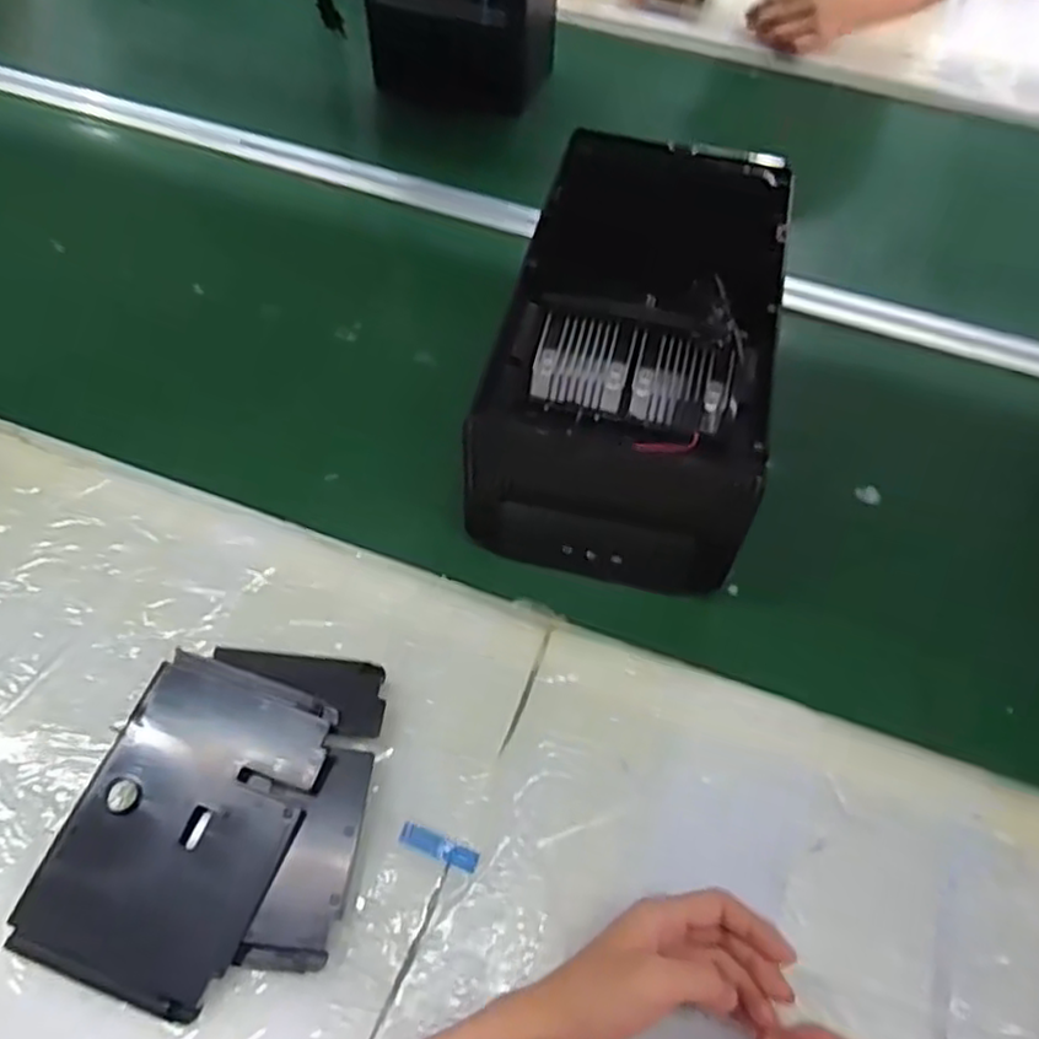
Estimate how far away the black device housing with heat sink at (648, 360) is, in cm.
62.9
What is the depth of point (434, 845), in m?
0.489
